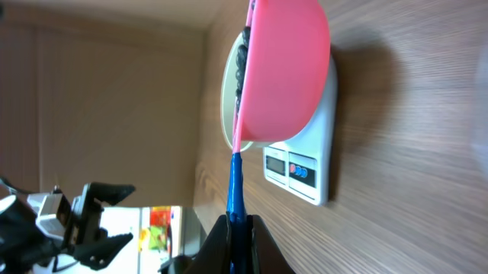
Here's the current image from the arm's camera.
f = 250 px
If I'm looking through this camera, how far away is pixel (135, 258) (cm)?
240.9 cm
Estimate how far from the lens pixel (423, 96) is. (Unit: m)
0.213 m
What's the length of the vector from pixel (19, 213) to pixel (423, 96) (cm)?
56.7 cm
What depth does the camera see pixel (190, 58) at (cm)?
105.0 cm
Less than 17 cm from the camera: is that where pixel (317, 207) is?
no
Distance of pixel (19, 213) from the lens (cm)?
39.4 cm
